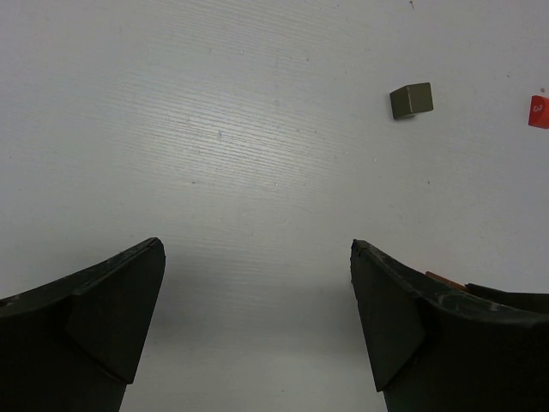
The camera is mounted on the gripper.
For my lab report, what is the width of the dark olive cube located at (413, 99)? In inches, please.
Around 1.6 inches.
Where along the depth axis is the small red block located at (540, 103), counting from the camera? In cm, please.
Around 40.0 centimeters.
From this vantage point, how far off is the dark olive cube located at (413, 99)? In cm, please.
Around 33.9 centimeters.
